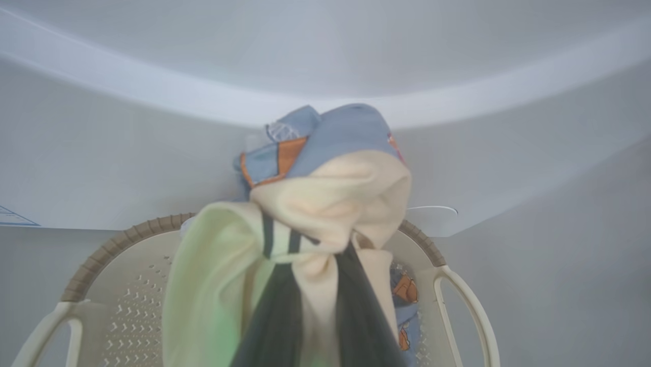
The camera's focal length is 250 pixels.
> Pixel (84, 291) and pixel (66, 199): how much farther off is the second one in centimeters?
5.4 centimeters
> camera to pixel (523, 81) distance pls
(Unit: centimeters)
14.8 centimeters
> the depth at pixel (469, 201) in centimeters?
30.5 centimeters
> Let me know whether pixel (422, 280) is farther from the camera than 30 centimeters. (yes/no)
no
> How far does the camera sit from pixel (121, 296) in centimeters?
21.9 centimeters
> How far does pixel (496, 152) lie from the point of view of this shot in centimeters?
20.9 centimeters
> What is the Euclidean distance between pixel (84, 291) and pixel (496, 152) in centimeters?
35.2 centimeters
